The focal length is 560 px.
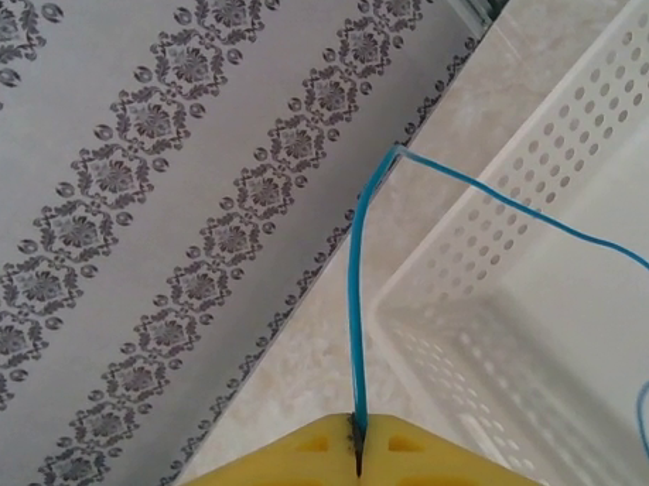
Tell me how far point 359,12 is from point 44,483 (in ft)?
1.91

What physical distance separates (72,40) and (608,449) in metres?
0.48

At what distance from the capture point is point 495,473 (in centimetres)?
7.0

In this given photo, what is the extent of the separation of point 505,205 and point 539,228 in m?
0.04

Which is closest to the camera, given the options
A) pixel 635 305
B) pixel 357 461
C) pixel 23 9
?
pixel 357 461

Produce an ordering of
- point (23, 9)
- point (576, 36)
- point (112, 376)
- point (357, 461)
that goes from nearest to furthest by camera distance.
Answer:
1. point (357, 461)
2. point (23, 9)
3. point (576, 36)
4. point (112, 376)

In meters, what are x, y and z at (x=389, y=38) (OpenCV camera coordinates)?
(0.068, -0.212, 0.571)

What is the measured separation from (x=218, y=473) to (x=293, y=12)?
506 millimetres

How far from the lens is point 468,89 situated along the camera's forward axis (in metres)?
0.53

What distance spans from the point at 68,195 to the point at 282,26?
24.4cm

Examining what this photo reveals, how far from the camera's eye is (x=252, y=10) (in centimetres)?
49.8

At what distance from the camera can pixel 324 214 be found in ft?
2.04

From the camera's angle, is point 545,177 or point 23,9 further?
point 23,9

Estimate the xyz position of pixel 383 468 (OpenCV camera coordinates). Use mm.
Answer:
(8, 29, 72)

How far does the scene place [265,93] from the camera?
1.757 feet

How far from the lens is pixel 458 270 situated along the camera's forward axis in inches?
15.24

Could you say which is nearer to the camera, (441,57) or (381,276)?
(381,276)

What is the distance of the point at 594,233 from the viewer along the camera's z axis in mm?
369

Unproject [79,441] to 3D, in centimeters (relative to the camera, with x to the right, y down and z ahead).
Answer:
(-25.4, 20.7, 59.4)

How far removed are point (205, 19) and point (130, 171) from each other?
0.15 meters

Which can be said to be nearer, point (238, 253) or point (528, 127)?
point (528, 127)

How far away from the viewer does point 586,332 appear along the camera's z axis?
0.35 metres

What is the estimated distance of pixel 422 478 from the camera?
70mm
